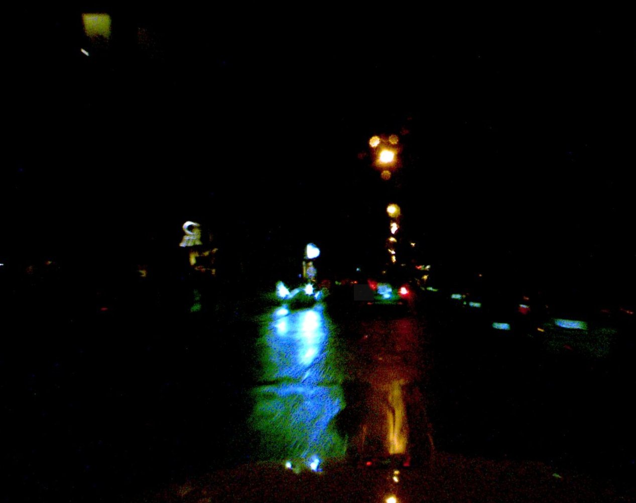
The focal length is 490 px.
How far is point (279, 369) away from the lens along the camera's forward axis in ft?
27.1

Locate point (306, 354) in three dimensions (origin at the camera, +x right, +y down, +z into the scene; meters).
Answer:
(-0.21, 1.98, 9.49)

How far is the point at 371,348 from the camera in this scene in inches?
405

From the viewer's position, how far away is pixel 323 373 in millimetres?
7884

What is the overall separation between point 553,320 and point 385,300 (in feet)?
39.4

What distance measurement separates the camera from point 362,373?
25.3 feet

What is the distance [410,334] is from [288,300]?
14061mm

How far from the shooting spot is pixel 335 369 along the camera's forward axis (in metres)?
8.21

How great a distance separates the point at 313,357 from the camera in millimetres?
9226

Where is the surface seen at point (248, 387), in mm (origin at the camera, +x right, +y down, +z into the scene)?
(-1022, 1969, 7297)

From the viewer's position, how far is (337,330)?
13468 mm

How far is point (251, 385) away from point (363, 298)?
40.4ft

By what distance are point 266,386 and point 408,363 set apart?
269cm

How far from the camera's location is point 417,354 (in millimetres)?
9324

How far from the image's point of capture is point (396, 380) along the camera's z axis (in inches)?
292

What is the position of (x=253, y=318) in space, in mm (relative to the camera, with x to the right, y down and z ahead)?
(-2286, 2376, 17745)

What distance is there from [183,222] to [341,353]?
11724 mm

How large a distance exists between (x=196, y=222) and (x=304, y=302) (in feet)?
28.3
